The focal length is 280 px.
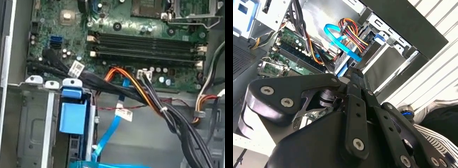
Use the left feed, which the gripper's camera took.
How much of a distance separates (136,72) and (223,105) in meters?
0.114

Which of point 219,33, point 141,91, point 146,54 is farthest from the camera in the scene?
point 219,33

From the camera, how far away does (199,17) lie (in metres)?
0.384

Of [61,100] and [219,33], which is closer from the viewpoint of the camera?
[61,100]

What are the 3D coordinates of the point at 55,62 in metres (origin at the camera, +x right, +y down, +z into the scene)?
(-0.068, -0.026, 0.330)

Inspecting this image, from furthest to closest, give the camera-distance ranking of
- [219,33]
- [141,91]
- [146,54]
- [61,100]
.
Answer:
[219,33], [146,54], [141,91], [61,100]

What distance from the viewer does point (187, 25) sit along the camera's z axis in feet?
1.319

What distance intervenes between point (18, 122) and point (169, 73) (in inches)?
8.61

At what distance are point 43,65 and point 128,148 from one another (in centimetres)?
17.2

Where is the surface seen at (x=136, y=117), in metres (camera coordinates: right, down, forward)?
(0.033, 0.049, 0.409)

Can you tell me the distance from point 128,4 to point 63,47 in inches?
4.30

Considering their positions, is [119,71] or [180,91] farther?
[180,91]

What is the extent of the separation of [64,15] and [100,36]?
61 mm

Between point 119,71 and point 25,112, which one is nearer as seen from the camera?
point 119,71

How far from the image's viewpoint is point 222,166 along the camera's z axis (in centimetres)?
24.8

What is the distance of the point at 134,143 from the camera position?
40.6 cm

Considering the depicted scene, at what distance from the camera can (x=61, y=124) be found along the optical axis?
243 mm

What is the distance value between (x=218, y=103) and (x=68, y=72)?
17.5 centimetres

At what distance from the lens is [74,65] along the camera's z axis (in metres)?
0.316

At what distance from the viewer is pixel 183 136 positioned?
309 mm

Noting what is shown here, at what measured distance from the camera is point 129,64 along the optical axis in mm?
389

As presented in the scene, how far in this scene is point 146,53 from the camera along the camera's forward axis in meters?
0.386

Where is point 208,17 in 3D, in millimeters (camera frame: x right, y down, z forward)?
(124, -86, 382)
